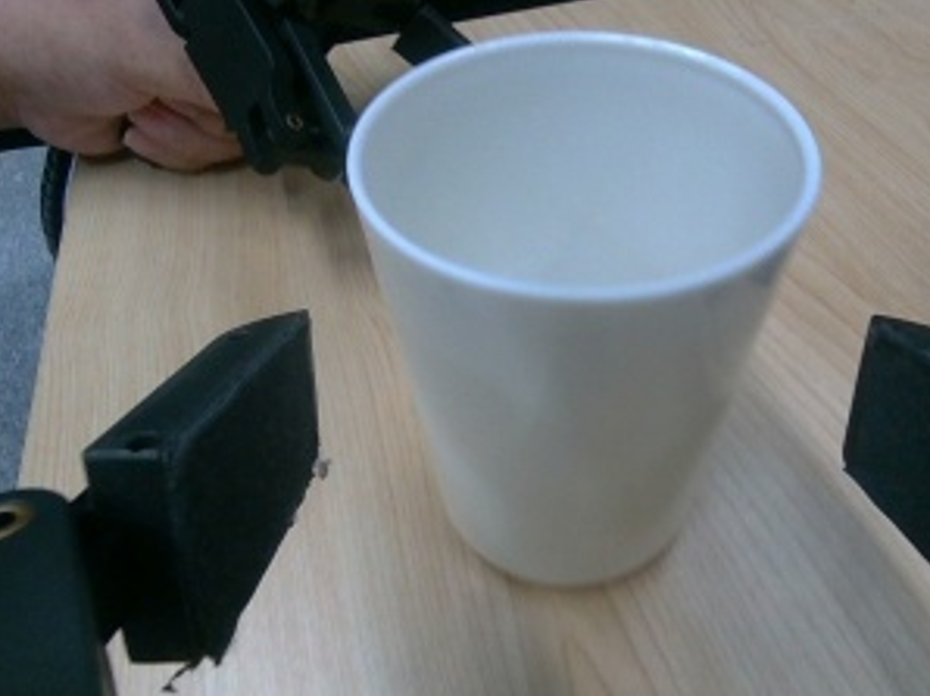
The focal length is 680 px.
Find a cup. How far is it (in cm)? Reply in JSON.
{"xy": [585, 170], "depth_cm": 14.6}
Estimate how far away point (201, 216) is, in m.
0.262
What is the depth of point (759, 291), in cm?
9.4
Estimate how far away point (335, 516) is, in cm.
17.4
